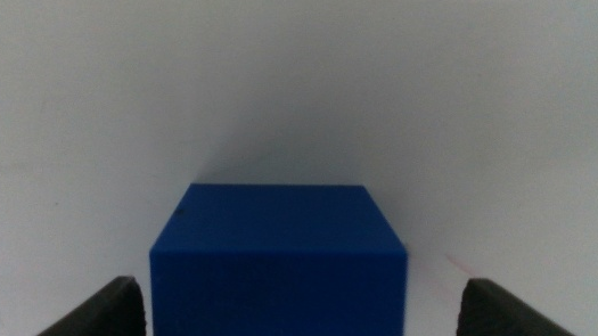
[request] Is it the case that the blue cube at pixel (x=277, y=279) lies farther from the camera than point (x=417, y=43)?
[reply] no
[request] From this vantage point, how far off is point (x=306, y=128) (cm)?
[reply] 15.3 cm
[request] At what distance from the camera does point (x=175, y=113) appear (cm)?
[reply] 15.1 cm
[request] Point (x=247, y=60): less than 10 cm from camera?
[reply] no
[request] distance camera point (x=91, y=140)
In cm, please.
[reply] 15.3 cm
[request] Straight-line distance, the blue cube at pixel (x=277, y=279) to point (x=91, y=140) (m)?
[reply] 0.080 m
